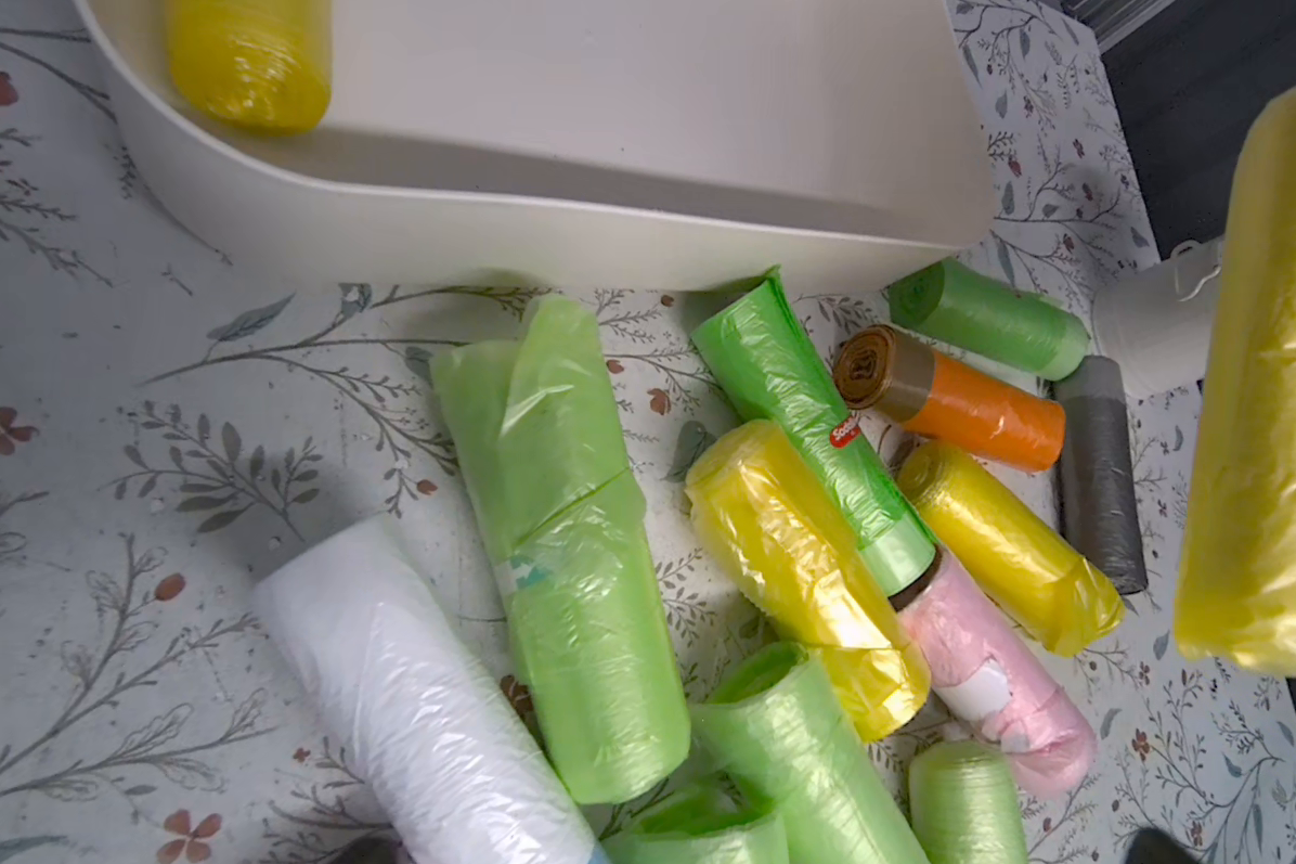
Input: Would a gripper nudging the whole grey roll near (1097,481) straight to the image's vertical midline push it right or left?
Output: left
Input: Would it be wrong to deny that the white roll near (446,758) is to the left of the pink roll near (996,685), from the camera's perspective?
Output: yes
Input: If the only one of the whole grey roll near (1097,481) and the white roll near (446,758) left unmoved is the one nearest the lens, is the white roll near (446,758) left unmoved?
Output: yes
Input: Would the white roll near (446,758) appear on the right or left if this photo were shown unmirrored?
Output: left
